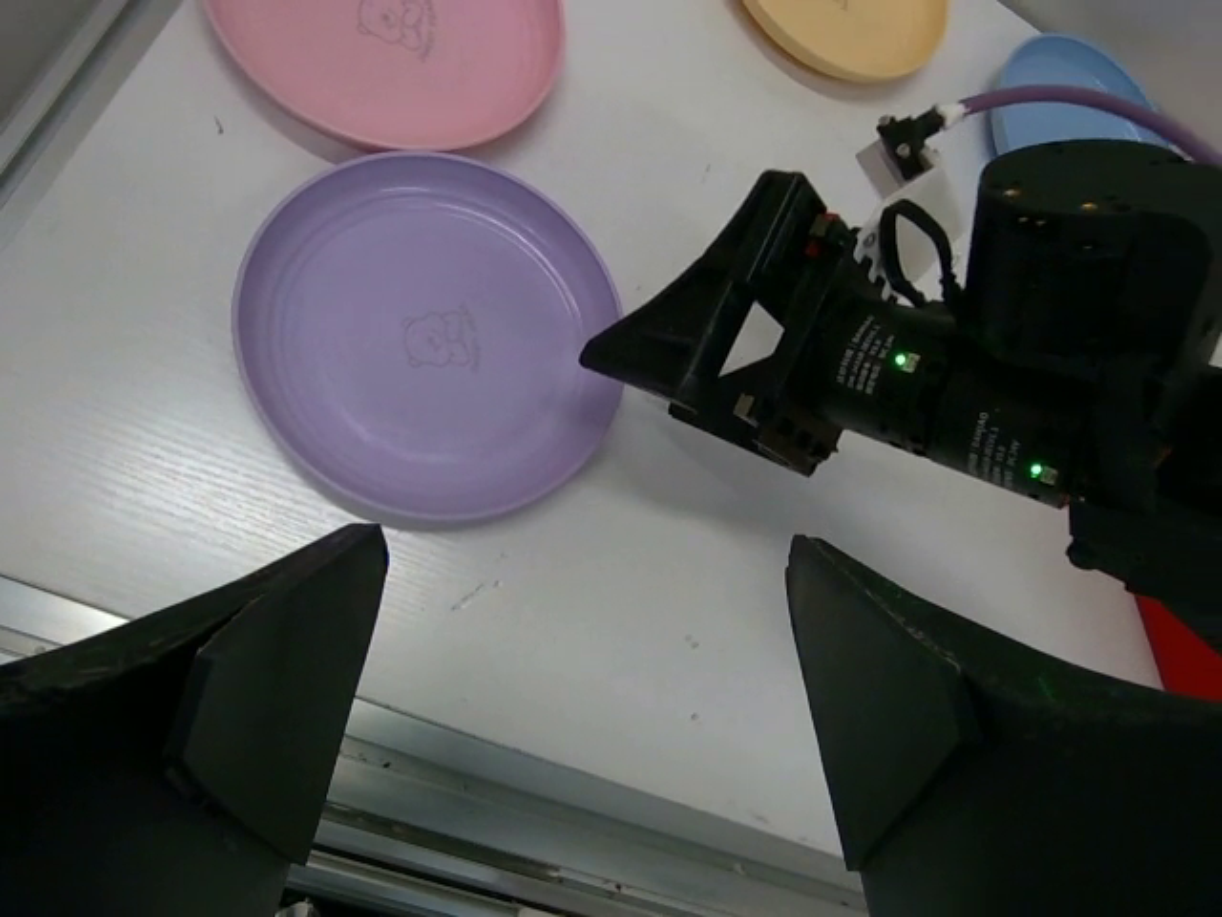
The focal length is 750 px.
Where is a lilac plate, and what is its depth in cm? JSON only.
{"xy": [422, 300], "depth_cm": 40.0}
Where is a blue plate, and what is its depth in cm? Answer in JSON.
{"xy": [1051, 58], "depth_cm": 62.5}
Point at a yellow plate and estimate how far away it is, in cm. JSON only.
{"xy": [850, 39], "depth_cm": 55.6}
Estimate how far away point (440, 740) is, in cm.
36.7
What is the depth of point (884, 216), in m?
0.304
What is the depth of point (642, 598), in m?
0.413
